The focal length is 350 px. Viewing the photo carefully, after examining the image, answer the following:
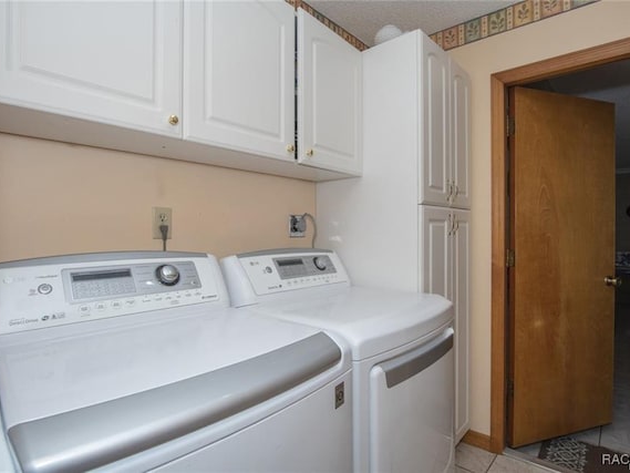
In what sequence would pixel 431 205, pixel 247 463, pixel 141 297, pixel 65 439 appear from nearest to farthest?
pixel 65 439 < pixel 247 463 < pixel 141 297 < pixel 431 205

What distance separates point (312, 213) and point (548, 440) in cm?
190

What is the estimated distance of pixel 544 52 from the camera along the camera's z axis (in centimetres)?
177

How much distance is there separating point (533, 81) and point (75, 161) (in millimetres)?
2146

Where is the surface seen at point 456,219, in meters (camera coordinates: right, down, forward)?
(0.75, -0.09, 1.84)

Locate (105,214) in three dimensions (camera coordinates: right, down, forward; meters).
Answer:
(-0.70, -0.07, 1.22)

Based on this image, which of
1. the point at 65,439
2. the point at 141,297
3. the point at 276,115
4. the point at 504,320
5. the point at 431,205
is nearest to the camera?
the point at 65,439

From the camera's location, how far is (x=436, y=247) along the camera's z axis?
1.64 m

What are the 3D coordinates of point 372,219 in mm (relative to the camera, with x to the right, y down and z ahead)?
(278, -80, 1680)

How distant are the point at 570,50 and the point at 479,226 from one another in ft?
3.15

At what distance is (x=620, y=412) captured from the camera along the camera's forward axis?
87.4 inches

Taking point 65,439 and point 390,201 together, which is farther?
point 390,201

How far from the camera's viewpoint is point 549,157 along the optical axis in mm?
1955

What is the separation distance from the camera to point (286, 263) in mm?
1442

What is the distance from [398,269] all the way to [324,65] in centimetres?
94

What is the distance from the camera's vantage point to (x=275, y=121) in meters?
1.33

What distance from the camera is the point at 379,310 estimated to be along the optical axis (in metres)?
1.09

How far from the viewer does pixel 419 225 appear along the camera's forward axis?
1.53m

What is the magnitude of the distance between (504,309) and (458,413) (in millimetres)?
607

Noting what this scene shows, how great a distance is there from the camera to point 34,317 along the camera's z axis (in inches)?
34.1

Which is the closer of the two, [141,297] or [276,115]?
[141,297]

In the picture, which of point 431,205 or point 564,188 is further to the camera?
point 564,188

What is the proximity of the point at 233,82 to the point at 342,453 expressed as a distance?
114 centimetres
